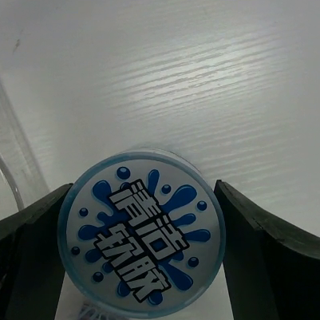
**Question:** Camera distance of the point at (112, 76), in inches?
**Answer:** 7.5 inches from the camera.

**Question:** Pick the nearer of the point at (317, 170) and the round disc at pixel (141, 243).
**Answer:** That would be the round disc at pixel (141, 243).

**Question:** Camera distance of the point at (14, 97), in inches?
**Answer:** The camera is 7.6 inches from the point at (14, 97).

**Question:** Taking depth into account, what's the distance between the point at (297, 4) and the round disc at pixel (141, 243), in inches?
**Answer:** The distance is about 6.7 inches.

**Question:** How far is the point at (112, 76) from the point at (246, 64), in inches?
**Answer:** My estimate is 3.2 inches.

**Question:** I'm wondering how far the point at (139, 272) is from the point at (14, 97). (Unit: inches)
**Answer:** Roughly 5.5 inches.

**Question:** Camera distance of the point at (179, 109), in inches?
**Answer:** 7.6 inches or so.

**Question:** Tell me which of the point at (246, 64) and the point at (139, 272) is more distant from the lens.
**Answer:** The farther one is the point at (246, 64).

